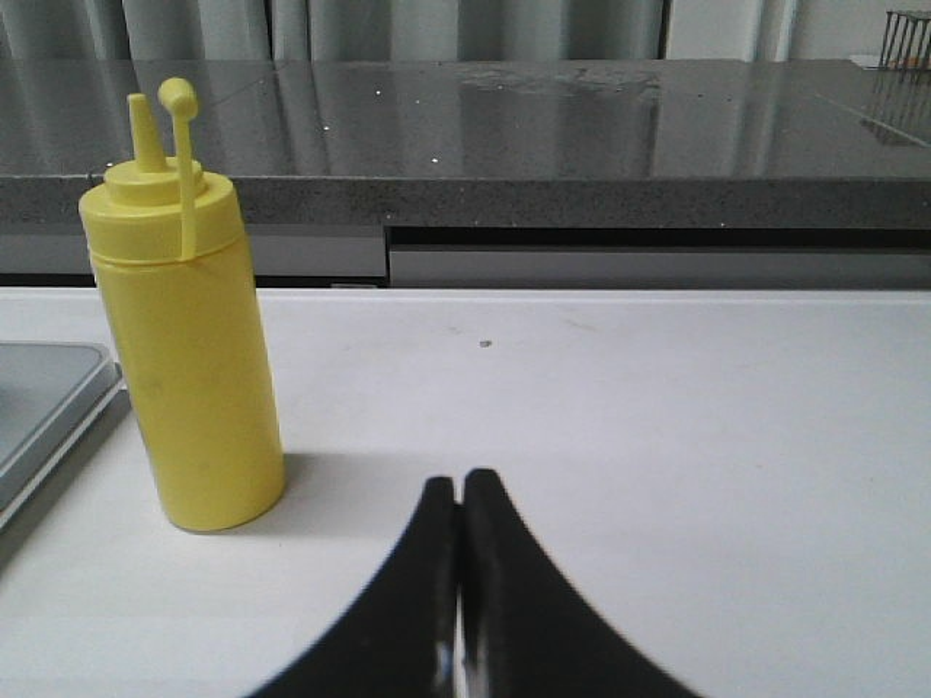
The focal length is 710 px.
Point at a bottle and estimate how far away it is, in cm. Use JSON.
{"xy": [163, 218], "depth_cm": 27.6}
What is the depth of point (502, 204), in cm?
55.0
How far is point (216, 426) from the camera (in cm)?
32.7
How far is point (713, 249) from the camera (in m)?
0.587
